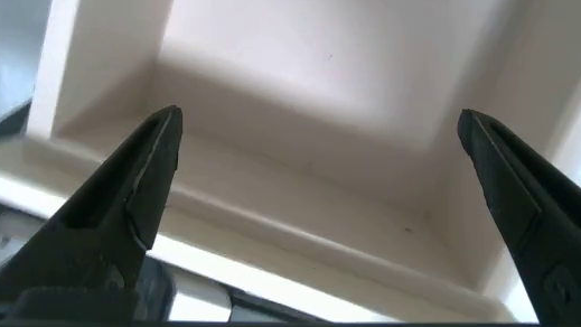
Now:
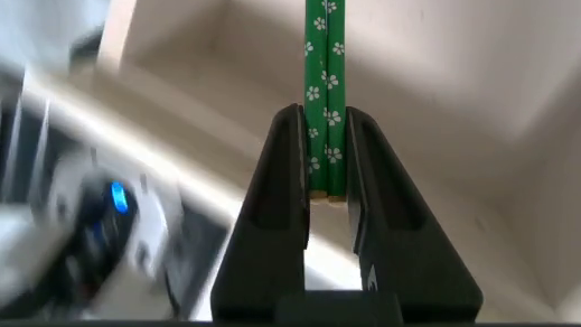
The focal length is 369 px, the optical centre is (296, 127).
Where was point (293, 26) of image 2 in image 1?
[221, 79]
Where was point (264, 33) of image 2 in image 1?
[194, 88]
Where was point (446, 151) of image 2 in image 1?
[375, 174]
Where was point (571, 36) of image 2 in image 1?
[453, 61]
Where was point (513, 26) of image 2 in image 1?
[407, 58]
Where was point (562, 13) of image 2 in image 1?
[442, 44]
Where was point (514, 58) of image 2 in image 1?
[414, 84]
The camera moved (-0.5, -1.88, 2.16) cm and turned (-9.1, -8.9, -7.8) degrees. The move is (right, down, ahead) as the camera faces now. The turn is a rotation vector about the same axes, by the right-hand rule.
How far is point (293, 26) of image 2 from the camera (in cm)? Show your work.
Match in image 1: (221, 79)
Lens distortion: small
Without the rotation = (221, 79) rotated by (9.1, 8.9, 7.8) degrees = (289, 13)
Shift in y = 13 - 26 = -13 px
Pixels from centre = 13 - 127 = -114 px
Depth = (focal length × move down - pixels from centre × move ahead) / shift = (369 × (-1.88) - (-114) × 2.16) / (-13) = (-693.72 - (-246.24)) / (-13) = -447.48 / (-13) = 34.4 cm
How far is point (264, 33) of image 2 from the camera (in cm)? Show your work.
Match in image 1: (194, 88)
Lens distortion: small
Without the rotation = (194, 88) rotated by (9.1, 8.9, 7.8) degrees = (261, 20)
Shift in y = 20 - 33 = -13 px
Pixels from centre = 20 - 127 = -107 px
Depth = (focal length × move down - pixels from centre × move ahead) / shift = (369 × (-1.88) - (-107) × 2.16) / (-13) = (-693.72 - (-231.12)) / (-13) = -462.6 / (-13) = 35.6 cm
